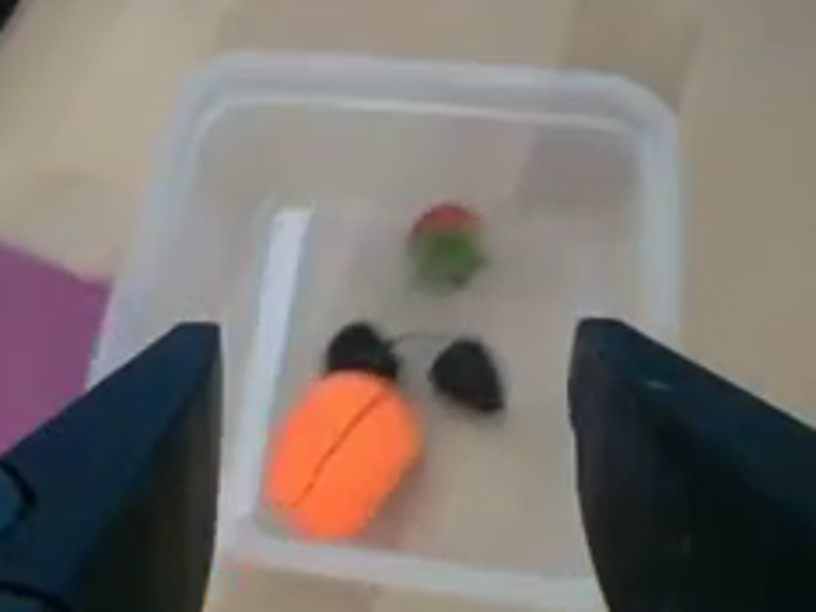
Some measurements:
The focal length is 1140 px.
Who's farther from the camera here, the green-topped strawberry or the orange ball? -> the green-topped strawberry
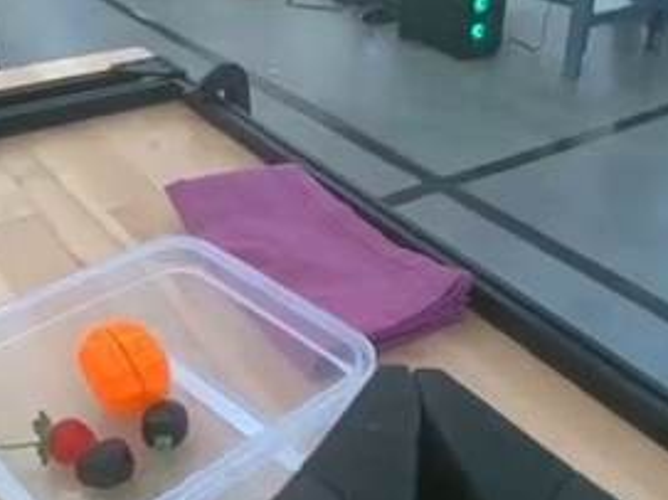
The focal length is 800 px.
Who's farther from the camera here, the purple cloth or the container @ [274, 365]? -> the purple cloth
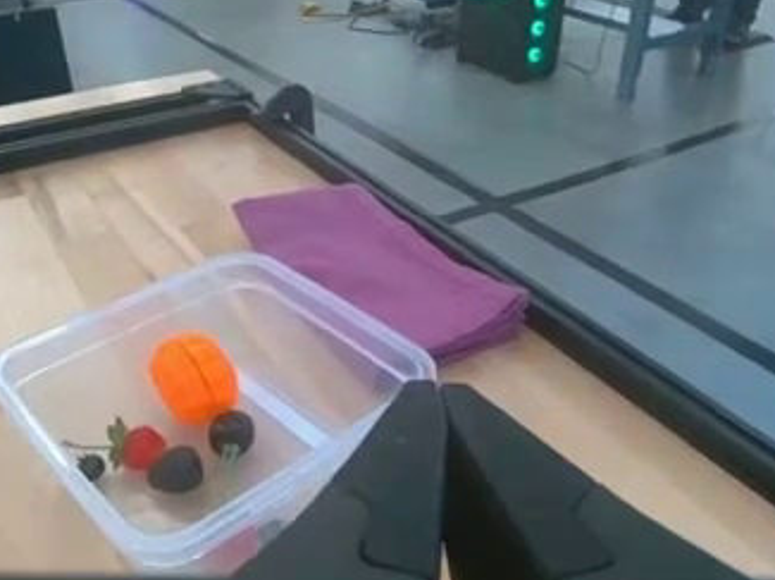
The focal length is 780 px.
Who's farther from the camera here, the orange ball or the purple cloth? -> the purple cloth
